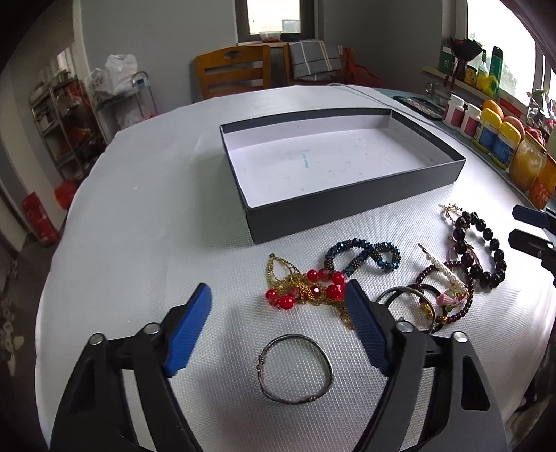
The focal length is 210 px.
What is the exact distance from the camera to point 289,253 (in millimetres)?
167

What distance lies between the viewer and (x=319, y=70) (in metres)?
0.93

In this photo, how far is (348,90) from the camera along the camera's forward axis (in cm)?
50.2

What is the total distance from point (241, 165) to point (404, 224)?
0.19m

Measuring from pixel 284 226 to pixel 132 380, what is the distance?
0.17 m

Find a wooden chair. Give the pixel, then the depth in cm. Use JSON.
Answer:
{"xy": [233, 74], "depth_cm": 93.6}

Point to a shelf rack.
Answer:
(59, 114)

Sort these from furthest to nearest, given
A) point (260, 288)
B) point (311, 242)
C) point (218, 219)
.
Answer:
point (218, 219) → point (311, 242) → point (260, 288)

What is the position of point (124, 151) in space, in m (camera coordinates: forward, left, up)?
(0.333, 0.314, 0.161)

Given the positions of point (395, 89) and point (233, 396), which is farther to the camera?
point (395, 89)

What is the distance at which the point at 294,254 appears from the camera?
167 millimetres

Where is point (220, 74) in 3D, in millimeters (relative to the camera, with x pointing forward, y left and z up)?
(924, 319, 857)

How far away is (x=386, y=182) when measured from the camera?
0.550 feet

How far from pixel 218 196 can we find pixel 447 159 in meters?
0.32

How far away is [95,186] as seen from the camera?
26.2 centimetres

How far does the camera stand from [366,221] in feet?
0.61

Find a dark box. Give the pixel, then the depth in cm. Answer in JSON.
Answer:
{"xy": [354, 208], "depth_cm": 18.2}

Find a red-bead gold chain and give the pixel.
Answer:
(306, 287)

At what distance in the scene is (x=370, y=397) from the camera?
93mm

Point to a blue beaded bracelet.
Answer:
[361,257]

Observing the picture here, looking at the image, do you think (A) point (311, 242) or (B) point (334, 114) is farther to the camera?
(B) point (334, 114)

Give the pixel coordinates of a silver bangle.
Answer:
[294, 369]

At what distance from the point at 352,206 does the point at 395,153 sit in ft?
0.53
